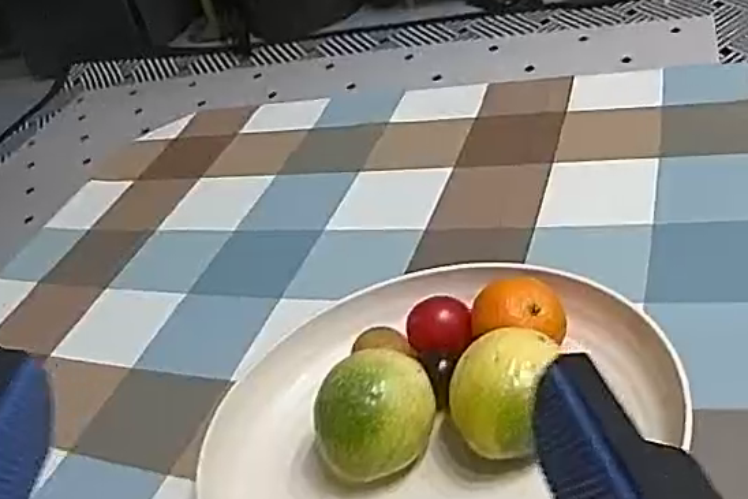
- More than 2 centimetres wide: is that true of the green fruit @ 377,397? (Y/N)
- Y.
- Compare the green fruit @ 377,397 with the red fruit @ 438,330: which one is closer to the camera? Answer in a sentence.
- The green fruit is nearer the lens.
